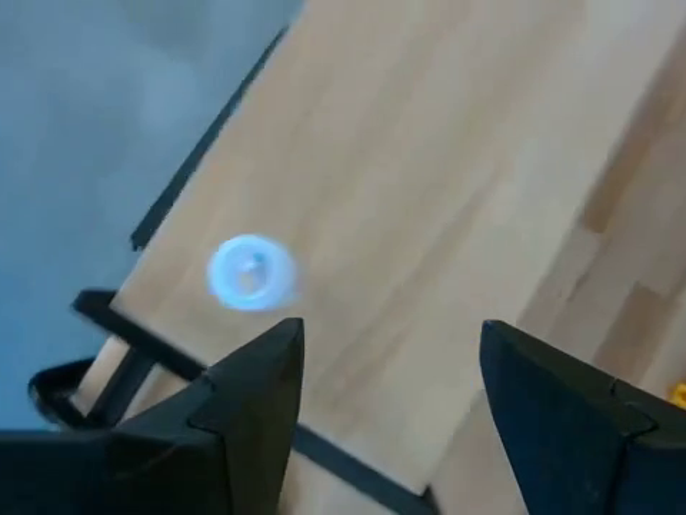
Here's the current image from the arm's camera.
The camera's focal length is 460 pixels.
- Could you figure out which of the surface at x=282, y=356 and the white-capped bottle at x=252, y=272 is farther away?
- Farther: the white-capped bottle at x=252, y=272
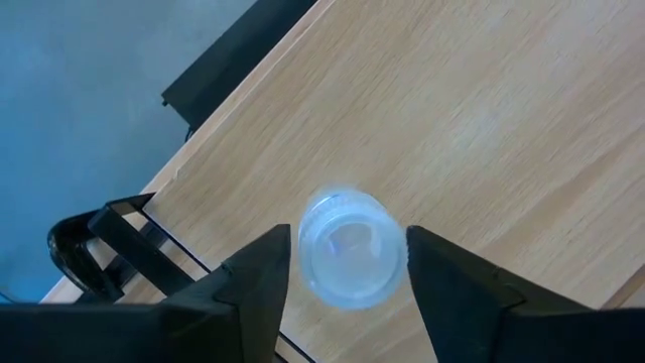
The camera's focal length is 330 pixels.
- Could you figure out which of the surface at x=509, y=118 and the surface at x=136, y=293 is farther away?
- Farther: the surface at x=136, y=293
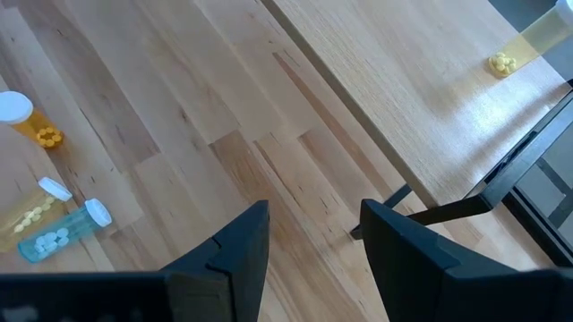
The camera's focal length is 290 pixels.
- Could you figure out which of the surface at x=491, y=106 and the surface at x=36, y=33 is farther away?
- Farther: the surface at x=36, y=33
